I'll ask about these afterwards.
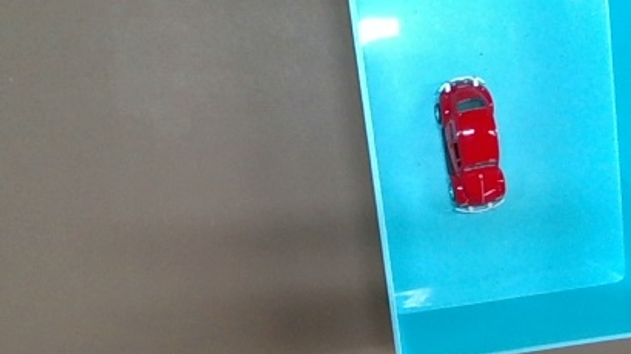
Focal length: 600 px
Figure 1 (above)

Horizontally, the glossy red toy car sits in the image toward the right.
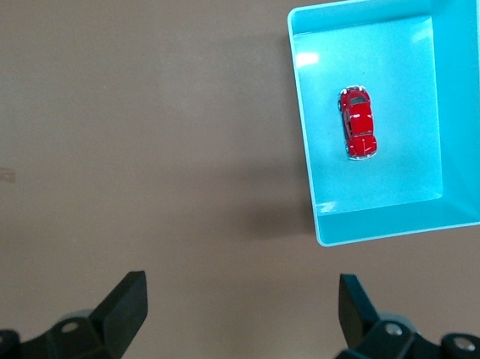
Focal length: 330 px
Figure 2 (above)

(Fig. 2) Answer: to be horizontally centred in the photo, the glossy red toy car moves left.
